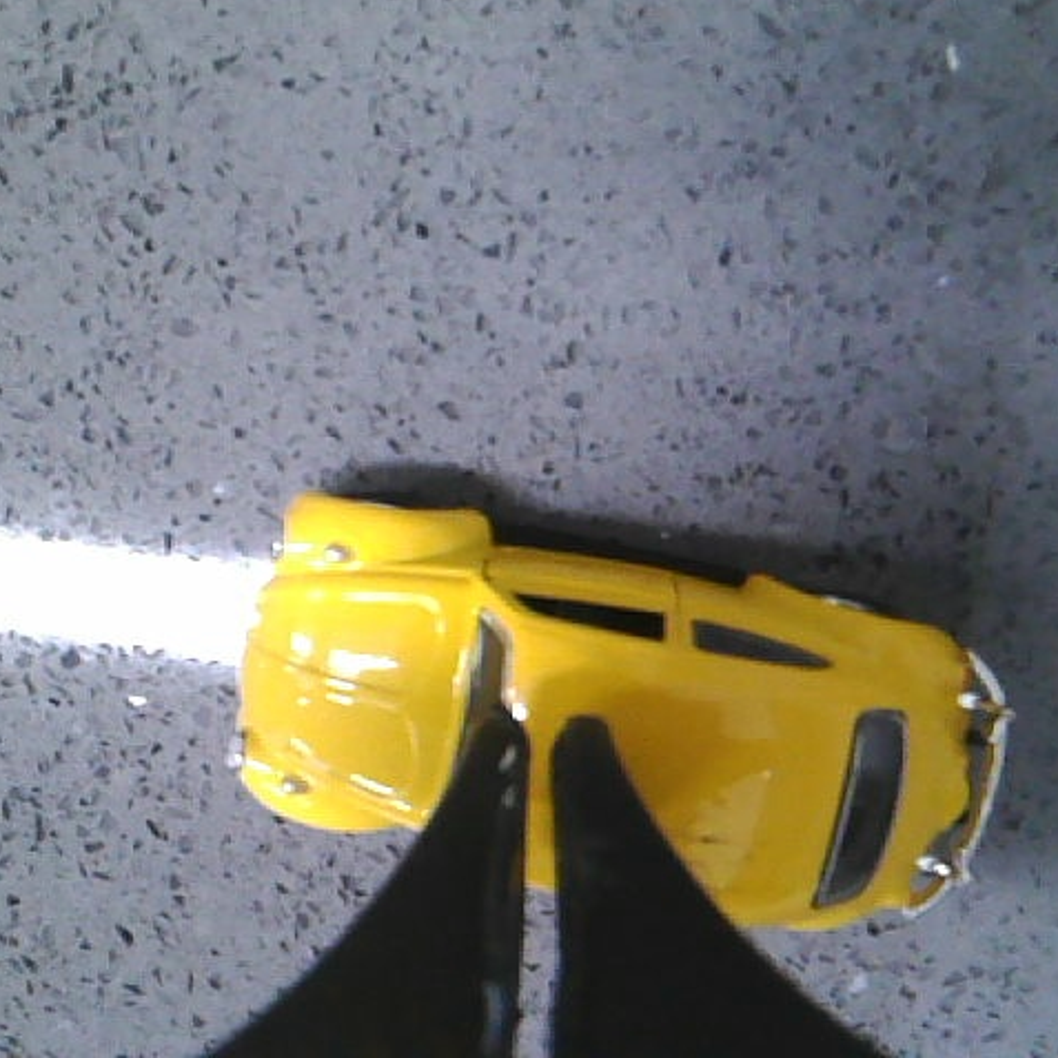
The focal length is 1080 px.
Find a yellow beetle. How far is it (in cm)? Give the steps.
Pixel: (812, 741)
Edge pixels: (250, 640), (990, 807)
Size in the image = √((990 − 250)² + (807 − 640)²) = 759 px
Actual size ≈ 10.3 cm
Depth = focal length × actual size ÷ size in the image = 1080 × 10.3 ÷ 759 = 14.7 cm
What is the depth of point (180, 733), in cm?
17.4
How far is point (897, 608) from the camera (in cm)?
16.6
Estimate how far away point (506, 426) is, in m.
0.167
